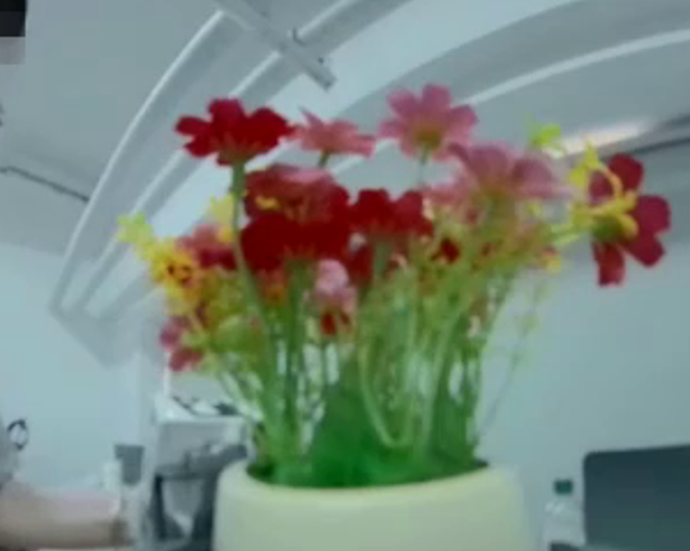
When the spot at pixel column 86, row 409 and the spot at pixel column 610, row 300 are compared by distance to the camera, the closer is the spot at pixel column 610, row 300.
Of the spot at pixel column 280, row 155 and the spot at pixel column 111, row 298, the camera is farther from the spot at pixel column 111, row 298.
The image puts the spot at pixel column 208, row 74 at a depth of 1.00 m.
